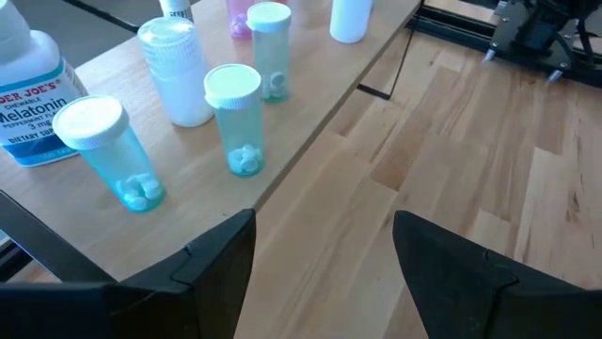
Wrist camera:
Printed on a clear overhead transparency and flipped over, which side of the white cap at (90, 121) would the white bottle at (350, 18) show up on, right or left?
left

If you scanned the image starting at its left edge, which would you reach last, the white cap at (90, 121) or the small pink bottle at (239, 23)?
the small pink bottle

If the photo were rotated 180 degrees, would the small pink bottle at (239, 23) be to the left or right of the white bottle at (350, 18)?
right

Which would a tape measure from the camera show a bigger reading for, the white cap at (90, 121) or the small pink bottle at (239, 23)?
the small pink bottle

